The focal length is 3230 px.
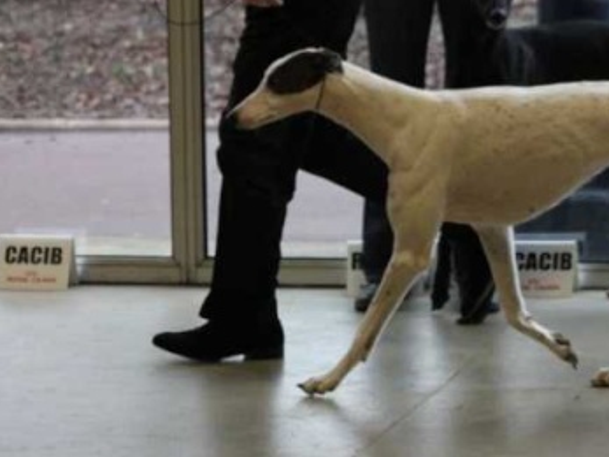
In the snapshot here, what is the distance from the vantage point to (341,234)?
32.5 feet

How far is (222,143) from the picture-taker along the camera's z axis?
300 inches

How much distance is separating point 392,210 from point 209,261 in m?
2.91

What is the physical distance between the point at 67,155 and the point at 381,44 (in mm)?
1618

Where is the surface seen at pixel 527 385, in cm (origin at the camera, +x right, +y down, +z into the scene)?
(51, 36, 743)

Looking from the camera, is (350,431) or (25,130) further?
(25,130)

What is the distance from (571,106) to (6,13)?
136 inches

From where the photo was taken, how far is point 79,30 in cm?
1015

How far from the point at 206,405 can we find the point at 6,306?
2.26m

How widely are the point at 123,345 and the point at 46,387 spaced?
0.81m

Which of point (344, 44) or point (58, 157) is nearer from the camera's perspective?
point (344, 44)

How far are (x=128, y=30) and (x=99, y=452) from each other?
371 cm

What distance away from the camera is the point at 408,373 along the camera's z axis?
769 cm

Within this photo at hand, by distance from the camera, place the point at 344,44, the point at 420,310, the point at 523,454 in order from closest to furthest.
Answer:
the point at 523,454, the point at 344,44, the point at 420,310

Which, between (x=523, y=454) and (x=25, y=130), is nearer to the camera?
(x=523, y=454)

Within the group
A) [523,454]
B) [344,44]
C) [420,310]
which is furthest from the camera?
[420,310]

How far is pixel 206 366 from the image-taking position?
25.7 feet

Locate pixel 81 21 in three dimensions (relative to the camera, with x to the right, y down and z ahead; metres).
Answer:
(-0.70, -0.65, 10.14)

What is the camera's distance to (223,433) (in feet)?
22.1

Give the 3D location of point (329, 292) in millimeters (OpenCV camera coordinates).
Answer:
(73, 191, 9613)

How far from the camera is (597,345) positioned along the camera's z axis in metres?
8.18

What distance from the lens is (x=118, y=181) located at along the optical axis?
10.1 m

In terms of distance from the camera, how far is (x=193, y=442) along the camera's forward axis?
21.8ft
